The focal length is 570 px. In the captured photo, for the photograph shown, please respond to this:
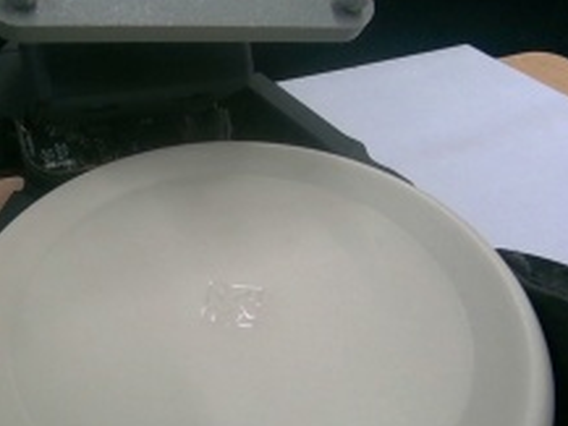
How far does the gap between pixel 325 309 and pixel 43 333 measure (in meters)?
0.038

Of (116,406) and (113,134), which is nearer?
(116,406)

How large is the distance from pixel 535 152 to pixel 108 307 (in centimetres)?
43.3

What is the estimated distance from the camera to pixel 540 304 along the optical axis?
0.276 feet

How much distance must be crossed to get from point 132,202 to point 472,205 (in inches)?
13.55

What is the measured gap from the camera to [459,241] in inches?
3.54

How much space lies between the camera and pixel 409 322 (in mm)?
79

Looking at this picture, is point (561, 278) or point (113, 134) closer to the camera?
point (561, 278)

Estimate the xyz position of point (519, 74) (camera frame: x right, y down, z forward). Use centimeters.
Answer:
(20.4, -12.3, 56.1)

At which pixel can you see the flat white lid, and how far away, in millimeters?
(249, 348), 72 millimeters

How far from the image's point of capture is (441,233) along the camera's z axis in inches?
3.58

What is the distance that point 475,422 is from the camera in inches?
2.70

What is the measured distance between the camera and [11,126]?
120mm

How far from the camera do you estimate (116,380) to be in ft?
0.215

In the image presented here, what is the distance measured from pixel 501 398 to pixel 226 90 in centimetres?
6.9

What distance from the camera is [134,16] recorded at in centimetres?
8.1

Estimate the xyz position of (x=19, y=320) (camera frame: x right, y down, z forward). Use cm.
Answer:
(-3.4, 1.4, 6.9)
